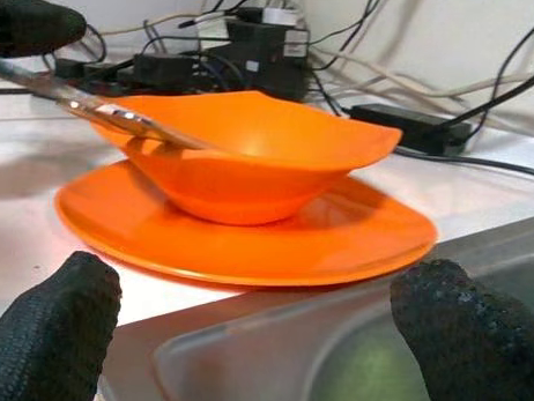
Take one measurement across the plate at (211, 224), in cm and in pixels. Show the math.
True size ~ 22.0 cm
Opposite edges: (59, 213), (435, 241)
Size in the image = sqrt((435 - 59)**2 + (241 - 213)**2) = 377 px
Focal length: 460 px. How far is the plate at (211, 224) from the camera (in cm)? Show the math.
Distance from the camera = focal length * true size / size in the image = 460 * 22.0 / 377 = 26.8 cm
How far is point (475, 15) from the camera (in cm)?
51.7
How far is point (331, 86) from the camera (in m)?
0.70
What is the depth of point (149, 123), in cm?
20.5
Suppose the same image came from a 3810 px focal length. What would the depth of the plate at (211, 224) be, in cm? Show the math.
Distance from the camera = focal length * true size / size in the image = 3810 * 22.0 / 377 = 222.3 cm
